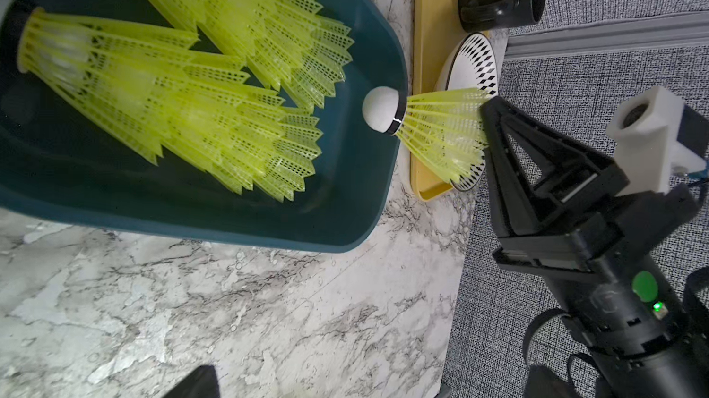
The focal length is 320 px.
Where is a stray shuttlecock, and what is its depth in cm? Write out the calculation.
Location: (168, 96)
Endpoints: (100, 128), (158, 26)
Apparent size = √((158 - 100)² + (128 - 26)²) = 117 px
Actual size ≈ 5.0 cm
Depth = focal length · actual size / apparent size = 320 · 5.0 / 117 = 13.7 cm
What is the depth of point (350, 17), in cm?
22.6
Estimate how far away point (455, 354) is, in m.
0.706
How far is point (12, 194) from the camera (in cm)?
9.9
